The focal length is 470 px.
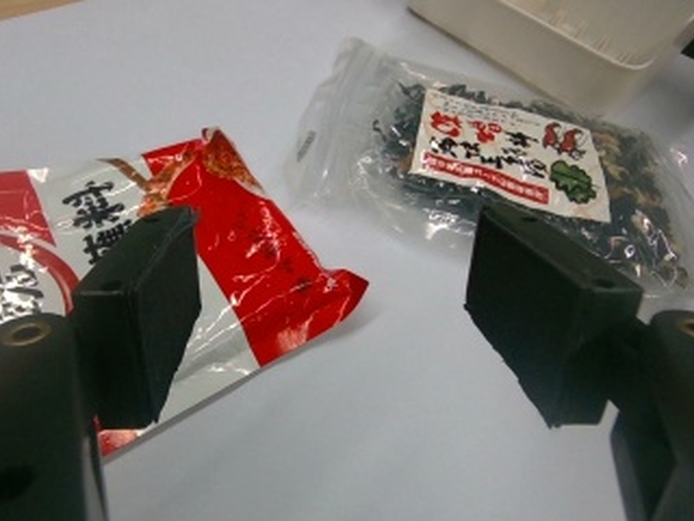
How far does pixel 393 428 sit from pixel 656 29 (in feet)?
1.48

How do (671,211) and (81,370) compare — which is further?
(671,211)

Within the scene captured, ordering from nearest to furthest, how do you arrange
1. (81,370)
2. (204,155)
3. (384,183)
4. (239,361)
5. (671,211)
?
(81,370) → (239,361) → (204,155) → (384,183) → (671,211)

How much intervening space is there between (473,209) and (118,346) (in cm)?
24.0

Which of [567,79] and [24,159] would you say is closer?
[24,159]

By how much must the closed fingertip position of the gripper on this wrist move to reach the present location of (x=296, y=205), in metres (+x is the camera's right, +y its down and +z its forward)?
(-0.026, -0.028, 0.168)

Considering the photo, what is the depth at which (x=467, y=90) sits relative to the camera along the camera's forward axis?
36.8cm

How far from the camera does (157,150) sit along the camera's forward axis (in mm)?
255

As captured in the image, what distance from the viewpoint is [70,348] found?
0.07 m

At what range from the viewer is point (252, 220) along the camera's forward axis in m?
0.24

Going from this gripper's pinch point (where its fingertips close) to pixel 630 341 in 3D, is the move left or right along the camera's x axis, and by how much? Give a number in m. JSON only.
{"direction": "right", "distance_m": 0.049}

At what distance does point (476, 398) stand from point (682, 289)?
14.8 cm

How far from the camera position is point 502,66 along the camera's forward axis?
42.9 centimetres

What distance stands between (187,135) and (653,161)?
12.95 inches

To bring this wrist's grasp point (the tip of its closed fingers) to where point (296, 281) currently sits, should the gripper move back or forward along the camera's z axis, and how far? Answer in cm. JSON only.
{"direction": "forward", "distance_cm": 11.5}

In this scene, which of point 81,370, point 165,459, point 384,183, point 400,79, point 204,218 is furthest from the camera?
point 400,79

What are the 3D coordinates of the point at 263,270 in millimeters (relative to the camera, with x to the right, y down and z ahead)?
(-40, 5, 223)

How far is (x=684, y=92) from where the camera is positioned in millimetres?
476

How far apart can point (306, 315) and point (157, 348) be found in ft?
0.47

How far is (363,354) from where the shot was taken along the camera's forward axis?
22.9 cm

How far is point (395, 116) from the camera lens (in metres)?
0.32

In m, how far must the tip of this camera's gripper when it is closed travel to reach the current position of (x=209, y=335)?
0.12

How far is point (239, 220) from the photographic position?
23.7 centimetres

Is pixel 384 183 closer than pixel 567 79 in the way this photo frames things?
Yes

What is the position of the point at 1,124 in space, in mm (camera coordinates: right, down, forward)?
(-207, -82, 263)

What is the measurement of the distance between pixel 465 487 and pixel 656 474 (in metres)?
0.15

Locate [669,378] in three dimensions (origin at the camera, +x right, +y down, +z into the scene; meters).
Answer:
(0.042, 0.016, 0.065)
